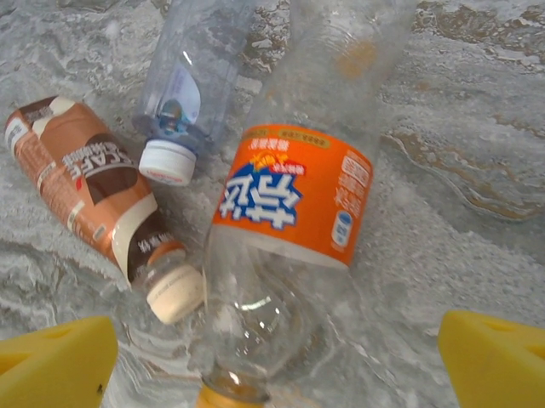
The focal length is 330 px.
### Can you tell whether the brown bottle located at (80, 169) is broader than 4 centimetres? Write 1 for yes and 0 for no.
1

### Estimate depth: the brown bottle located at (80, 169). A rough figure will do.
Looks like 19 centimetres.

